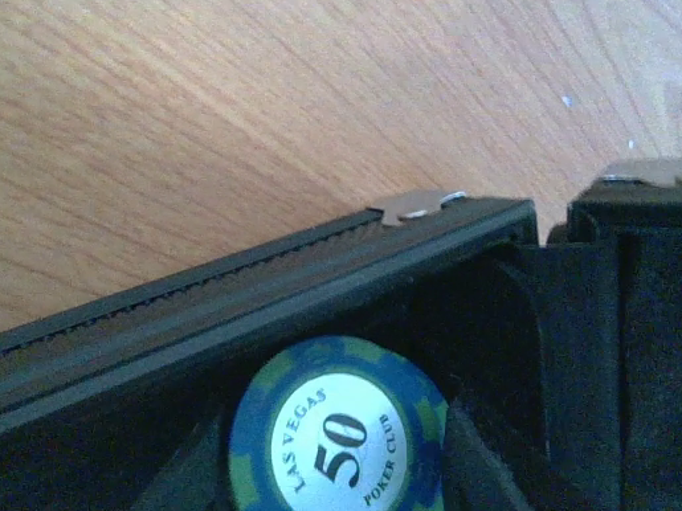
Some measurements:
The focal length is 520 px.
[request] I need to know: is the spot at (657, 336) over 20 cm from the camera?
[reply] No.
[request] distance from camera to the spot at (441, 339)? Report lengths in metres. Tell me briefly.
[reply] The z-distance from the camera to the spot at (441, 339) is 0.106 m.
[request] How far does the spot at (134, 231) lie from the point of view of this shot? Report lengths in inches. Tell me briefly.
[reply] Measured from the camera, the spot at (134, 231) is 3.5 in away.
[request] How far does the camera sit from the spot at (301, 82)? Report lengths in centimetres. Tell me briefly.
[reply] From the lens, the spot at (301, 82) is about 10.0 cm away.
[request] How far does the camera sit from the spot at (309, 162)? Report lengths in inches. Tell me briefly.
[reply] The range from the camera to the spot at (309, 162) is 4.1 in.
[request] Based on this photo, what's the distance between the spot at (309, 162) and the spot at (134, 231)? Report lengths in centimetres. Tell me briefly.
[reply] Straight-line distance, the spot at (309, 162) to the spot at (134, 231): 3.6 cm.
